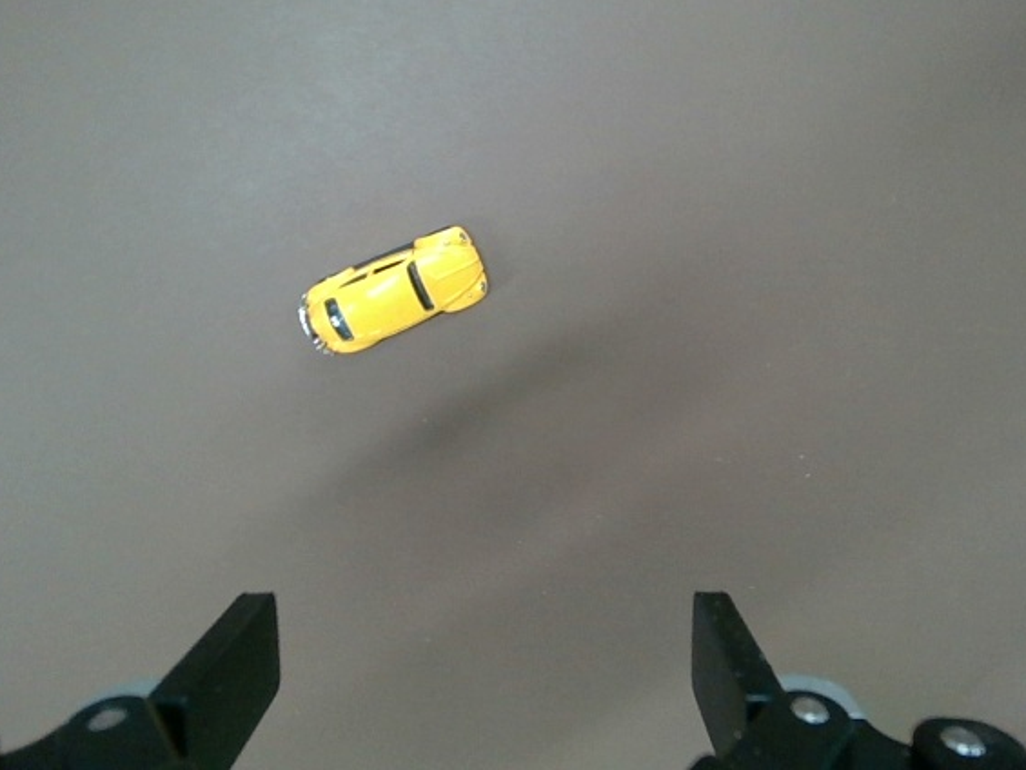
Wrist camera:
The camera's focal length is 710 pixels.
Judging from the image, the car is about 113 millimeters long.
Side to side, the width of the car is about 44 millimeters.
